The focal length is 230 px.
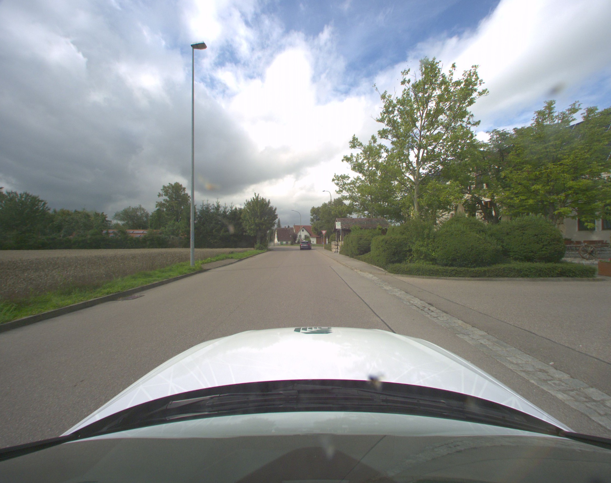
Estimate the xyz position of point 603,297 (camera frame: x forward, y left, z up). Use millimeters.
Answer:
(5585, -7164, -1369)

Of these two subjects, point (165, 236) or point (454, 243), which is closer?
point (454, 243)

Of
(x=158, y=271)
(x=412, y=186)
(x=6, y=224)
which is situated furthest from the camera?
(x=6, y=224)

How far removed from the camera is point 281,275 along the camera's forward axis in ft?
33.8

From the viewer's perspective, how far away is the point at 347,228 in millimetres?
23186

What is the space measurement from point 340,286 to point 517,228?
7243 mm

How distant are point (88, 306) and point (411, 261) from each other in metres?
10.9

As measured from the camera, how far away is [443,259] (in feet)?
28.5

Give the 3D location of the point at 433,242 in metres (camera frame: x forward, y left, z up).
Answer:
(9.03, -4.88, -0.10)

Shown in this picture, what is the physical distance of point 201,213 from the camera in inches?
1604

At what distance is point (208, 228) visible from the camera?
3997cm

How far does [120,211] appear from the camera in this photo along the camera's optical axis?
227 ft

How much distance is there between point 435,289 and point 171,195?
88746mm

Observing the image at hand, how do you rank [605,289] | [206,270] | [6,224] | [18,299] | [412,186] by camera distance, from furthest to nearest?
[6,224] > [412,186] > [206,270] > [605,289] > [18,299]

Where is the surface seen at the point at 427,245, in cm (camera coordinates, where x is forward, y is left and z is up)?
(921, -473, -20)

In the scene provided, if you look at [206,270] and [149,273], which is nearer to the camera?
[149,273]

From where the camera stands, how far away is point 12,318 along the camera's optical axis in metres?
4.44

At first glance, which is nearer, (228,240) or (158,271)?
(158,271)

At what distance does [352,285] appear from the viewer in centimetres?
769

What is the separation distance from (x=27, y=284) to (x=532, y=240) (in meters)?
15.9

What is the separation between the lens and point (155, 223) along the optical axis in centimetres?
6629

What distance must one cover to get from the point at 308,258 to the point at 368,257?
822cm

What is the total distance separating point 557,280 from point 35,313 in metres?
14.7
